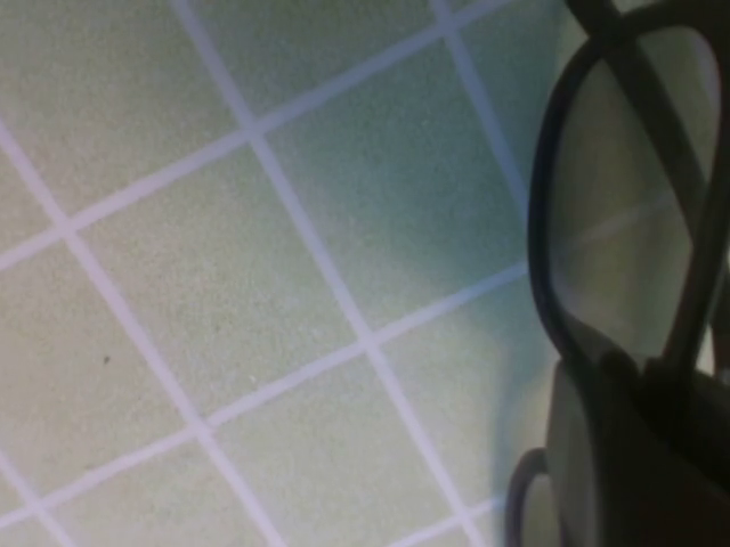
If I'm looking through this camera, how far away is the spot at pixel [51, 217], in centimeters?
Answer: 12.7cm.
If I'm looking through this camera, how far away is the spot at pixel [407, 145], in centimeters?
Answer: 12.8cm.
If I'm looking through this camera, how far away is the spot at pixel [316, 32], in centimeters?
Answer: 12.0cm.
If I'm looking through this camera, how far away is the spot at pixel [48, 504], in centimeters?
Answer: 14.6cm.
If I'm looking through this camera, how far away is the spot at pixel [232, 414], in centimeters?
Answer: 14.2cm.
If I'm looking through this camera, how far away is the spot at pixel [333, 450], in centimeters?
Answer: 14.7cm.
